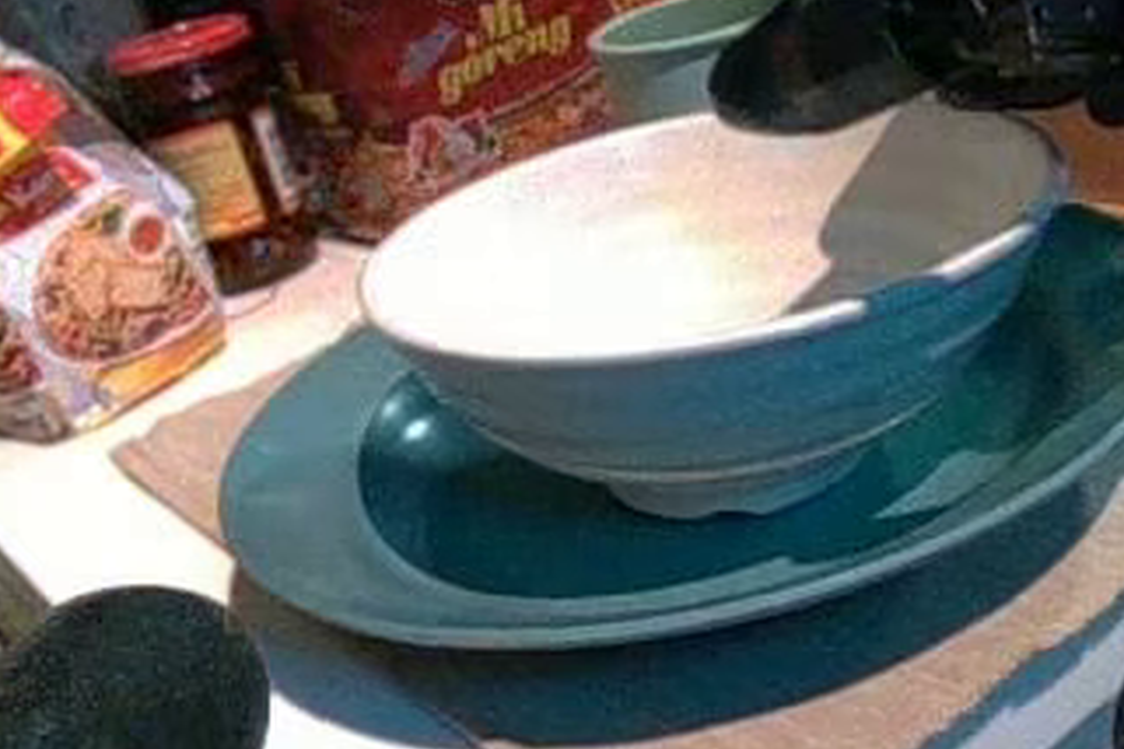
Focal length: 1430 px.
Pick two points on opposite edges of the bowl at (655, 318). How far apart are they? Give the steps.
Actual span ≈ 12.7 cm
Opposite edges: (381, 330), (1010, 303)
Span in the image = √((1010 − 381)² + (330 − 303)²) = 630 px
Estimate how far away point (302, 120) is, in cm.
58.9
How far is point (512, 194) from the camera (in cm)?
36.9
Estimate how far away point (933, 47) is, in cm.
26.1
